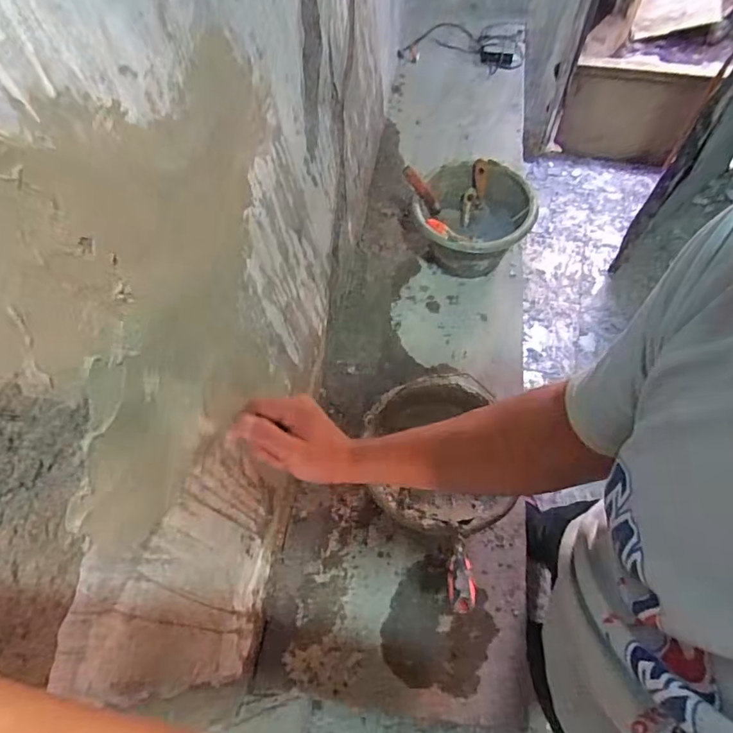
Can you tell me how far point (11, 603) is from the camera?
33.9 centimetres

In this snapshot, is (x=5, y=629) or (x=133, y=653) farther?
(x=133, y=653)

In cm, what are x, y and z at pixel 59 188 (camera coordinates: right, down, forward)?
(-20.5, -11.9, 33.6)

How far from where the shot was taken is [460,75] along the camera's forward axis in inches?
59.48

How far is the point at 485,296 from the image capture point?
112.5cm

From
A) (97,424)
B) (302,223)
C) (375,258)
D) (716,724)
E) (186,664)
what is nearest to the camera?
(716,724)

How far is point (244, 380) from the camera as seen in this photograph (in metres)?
0.71

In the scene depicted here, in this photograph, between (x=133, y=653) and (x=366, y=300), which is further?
(x=366, y=300)

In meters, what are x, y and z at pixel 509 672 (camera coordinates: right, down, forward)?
(0.223, 0.475, 0.780)

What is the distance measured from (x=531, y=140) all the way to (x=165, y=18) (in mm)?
1797

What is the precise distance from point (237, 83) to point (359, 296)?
616mm

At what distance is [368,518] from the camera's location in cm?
91.6

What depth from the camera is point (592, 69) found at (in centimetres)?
175.6

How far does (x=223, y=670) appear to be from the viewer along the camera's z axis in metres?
0.70

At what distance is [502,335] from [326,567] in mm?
583

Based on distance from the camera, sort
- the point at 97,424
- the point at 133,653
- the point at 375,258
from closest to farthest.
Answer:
1. the point at 97,424
2. the point at 133,653
3. the point at 375,258

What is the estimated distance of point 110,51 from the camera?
1.210ft

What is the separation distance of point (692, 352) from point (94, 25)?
44.2 cm

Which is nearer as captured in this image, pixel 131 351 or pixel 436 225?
pixel 131 351

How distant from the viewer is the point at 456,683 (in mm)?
780

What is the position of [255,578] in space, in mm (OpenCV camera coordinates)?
(-172, 328, 776)

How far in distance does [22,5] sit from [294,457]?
15.36 inches

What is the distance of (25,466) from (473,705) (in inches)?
28.74
